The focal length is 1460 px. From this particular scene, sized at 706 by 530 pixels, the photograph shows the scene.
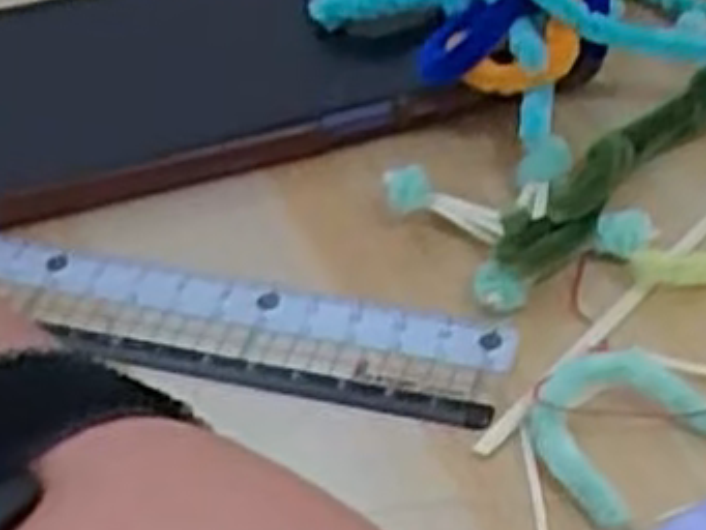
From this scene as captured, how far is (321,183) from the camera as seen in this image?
35.4cm

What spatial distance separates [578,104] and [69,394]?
19.7cm

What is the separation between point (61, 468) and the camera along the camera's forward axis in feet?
0.646

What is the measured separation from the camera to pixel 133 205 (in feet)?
1.145

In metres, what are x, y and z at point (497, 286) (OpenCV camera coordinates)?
(0.031, 0.005, 0.311)

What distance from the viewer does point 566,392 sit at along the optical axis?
28.7 cm

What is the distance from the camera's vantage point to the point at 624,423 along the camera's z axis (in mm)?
284

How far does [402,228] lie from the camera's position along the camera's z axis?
335 millimetres

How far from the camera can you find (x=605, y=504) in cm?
26.8

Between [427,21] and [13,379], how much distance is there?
0.196m

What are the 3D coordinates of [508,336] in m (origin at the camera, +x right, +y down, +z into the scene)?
(0.033, 0.015, 0.308)

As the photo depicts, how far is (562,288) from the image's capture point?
315mm

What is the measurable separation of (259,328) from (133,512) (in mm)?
125

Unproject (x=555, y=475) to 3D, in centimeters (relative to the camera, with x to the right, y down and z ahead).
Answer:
(3.8, 4.0, 27.2)

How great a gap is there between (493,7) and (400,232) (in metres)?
0.060

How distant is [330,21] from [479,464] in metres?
0.140

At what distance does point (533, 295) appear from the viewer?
313mm

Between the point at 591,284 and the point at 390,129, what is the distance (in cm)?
7.3
